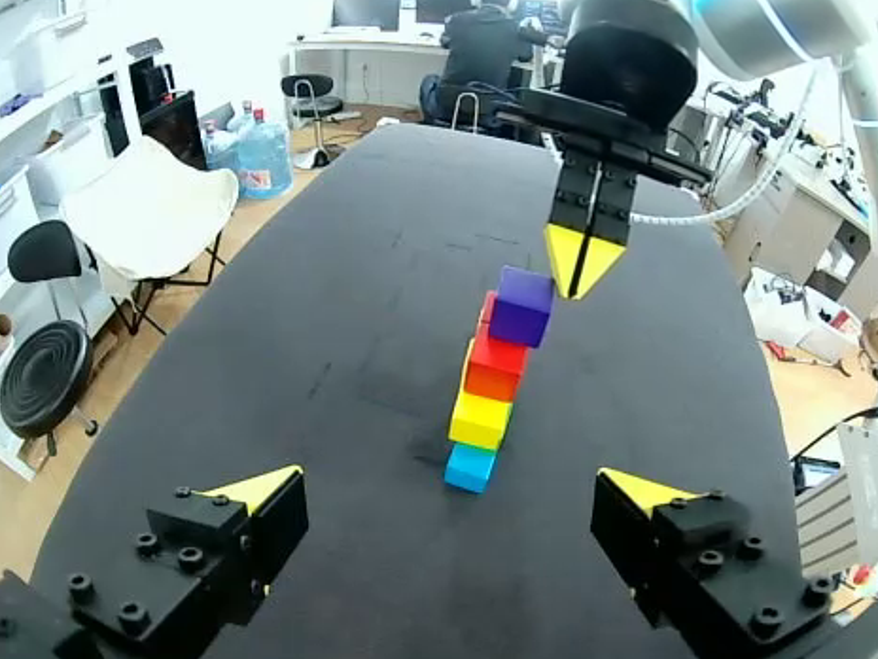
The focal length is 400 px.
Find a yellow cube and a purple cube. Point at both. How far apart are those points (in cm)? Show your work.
Yellow cube: pixel (477, 419), depth ≈ 22.5 cm
Purple cube: pixel (525, 292), depth ≈ 21.1 cm
Offset across the image ≈ 7.6 cm
Depth offset = 22.5 - 21.1 = 1.4 cm
Total distance = √(offset across the image² + depth offset²) = √(7.6² + 1.4²) = 7.7 cm
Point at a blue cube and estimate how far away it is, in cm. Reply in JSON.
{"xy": [470, 466], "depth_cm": 26.4}
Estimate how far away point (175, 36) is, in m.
1.208
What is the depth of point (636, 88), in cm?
16.0
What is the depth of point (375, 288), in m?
0.418
